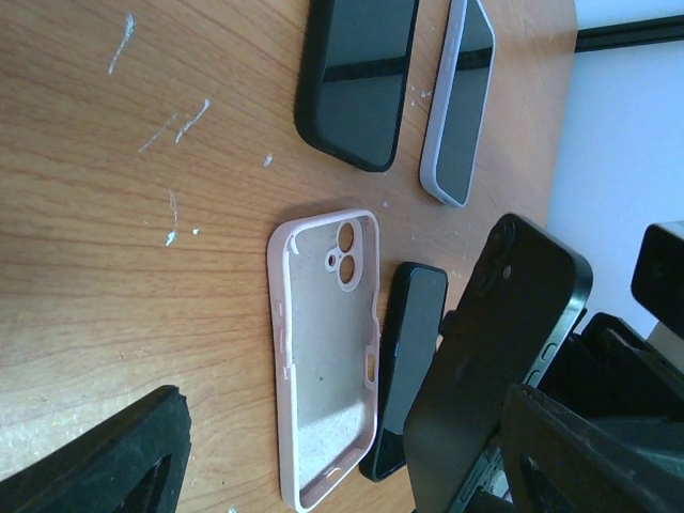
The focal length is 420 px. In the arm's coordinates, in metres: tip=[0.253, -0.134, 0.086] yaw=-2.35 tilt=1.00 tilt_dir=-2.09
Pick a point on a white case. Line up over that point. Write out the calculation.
White case: pixel (326, 328)
Going straight down, the gripper lands at: (146, 335)
Error right in the image: about 0.097 m
Error up in the image: about -0.030 m
Image right, in the arm's axes = (cos(yaw), sin(yaw)) = (cos(-2.35), sin(-2.35)) = (-0.703, -0.711)
Image up, in the arm's axes = (-sin(yaw), cos(yaw)) = (0.711, -0.703)
Move = error right * image right + error up * image up = 0.097 * (-0.703, -0.711) + (-0.030) * (0.711, -0.703) = (-0.090, -0.048) m
Goal = tip + move = (0.253, -0.134) + (-0.090, -0.048) = (0.163, -0.182) m
Length of the move = sqrt((-0.090)^2 + (-0.048)^2) = 0.102 m
Already lined up (within 0.02 m)? 0.102 >= 0.02, so no
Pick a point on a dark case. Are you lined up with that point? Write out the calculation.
Dark case: pixel (419, 285)
Going straight down, the gripper lands at: (146, 335)
Error right in the image: about 0.189 m
Error up in the image: about -0.027 m (measured in the arm's xy plane; from this camera angle, the point appears above the landing spot)
Image right, in the arm's axes = (cos(yaw), sin(yaw)) = (cos(-2.35), sin(-2.35)) = (-0.703, -0.711)
Image up, in the arm's axes = (-sin(yaw), cos(yaw)) = (0.711, -0.703)
Move = error right * image right + error up * image up = 0.189 * (-0.703, -0.711) + (-0.027) * (0.711, -0.703) = (-0.152, -0.115) m
Goal = tip + move = (0.253, -0.134) + (-0.152, -0.115) = (0.101, -0.249) m
Length of the move = sqrt((-0.152)^2 + (-0.115)^2) = 0.191 m
Lined up (within 0.02 m)? 0.191 >= 0.02, so no
